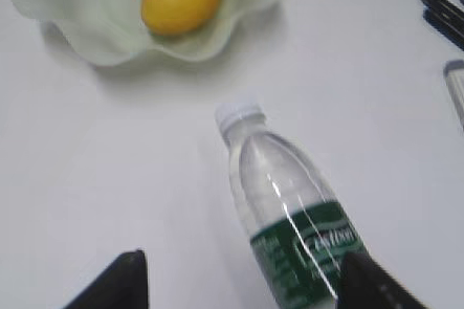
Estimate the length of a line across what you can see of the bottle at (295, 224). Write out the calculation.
Real size ≈ 5.8 cm
Opposite edges: (252, 246), (339, 203)
Apparent size = √((339 − 252)² + (246 − 203)²) = 97 px
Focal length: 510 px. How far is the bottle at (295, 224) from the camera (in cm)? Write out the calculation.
Depth = focal length × real size ÷ apparent size = 510 × 5.8 ÷ 97 = 30.5 cm
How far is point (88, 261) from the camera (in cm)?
33.9
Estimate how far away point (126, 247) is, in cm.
34.3
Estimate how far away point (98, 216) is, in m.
0.35
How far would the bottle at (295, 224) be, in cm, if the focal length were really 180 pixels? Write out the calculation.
Depth = focal length × real size ÷ apparent size = 180 × 5.8 ÷ 97 = 10.8 cm
